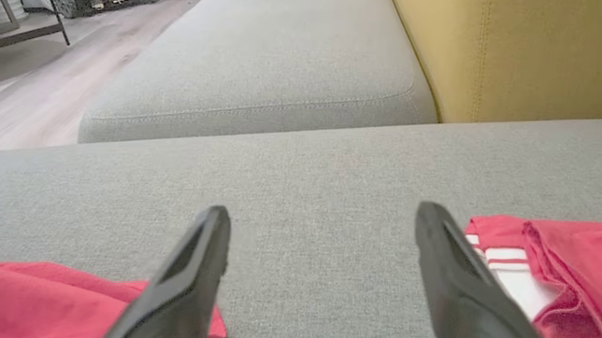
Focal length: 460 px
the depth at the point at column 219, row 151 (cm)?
48.1 cm.
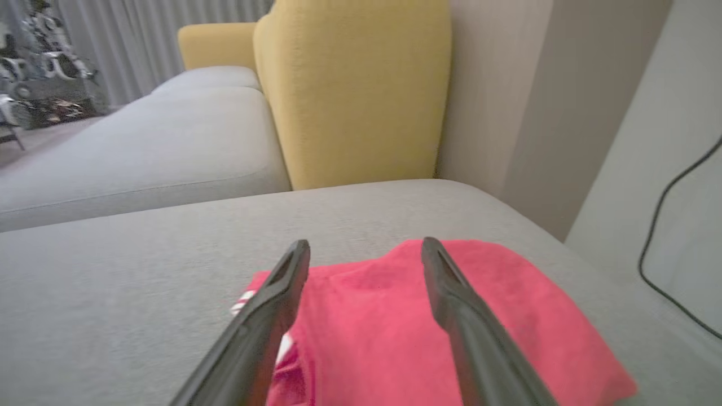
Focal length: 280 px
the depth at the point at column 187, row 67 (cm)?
243.0 cm.
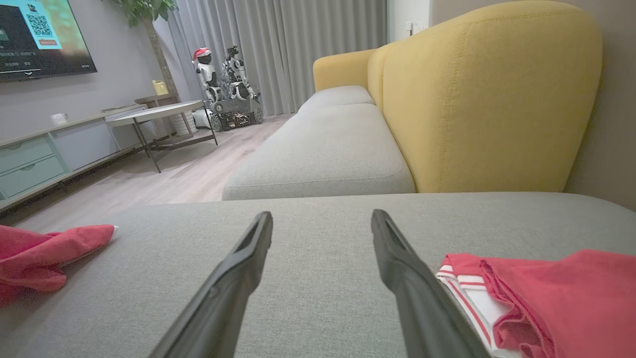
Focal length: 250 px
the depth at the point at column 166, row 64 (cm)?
308.2 cm.
